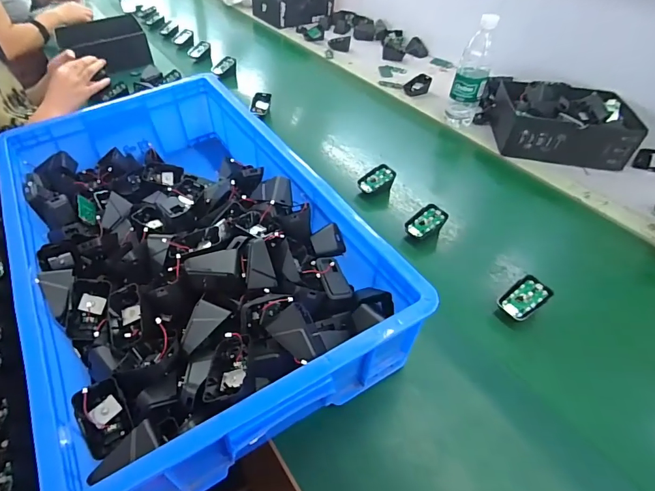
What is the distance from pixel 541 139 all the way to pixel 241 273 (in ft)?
2.306

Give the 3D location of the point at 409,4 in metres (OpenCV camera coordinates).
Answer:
(0.249, -0.754, 1.274)

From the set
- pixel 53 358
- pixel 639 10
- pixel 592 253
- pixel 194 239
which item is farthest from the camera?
pixel 639 10

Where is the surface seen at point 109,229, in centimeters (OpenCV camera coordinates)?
(-34.7, -2.5, 60.1)

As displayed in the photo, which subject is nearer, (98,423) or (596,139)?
(98,423)

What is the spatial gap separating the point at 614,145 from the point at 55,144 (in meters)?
1.073

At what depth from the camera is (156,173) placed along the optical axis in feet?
2.345

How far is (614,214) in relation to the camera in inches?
30.60

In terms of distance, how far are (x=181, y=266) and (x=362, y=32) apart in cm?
119.0

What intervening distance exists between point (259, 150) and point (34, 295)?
39.8 centimetres

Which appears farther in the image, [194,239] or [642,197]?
[642,197]

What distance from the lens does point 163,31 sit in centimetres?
127.2

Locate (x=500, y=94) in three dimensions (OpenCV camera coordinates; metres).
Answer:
(0.389, -0.346, 0.952)

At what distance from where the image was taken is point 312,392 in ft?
1.277

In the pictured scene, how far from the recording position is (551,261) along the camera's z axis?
2.587 feet

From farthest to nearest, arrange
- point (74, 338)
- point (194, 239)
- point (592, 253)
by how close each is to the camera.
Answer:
point (592, 253), point (194, 239), point (74, 338)

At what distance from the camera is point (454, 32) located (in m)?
1.226

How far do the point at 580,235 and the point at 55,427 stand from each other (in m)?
0.809

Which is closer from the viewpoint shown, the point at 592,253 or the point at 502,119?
the point at 592,253

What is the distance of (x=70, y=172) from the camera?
2.244ft

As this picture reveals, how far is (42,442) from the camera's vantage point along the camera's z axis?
0.315 m

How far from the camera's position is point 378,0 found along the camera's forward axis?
4.458 ft

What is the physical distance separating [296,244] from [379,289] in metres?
0.122
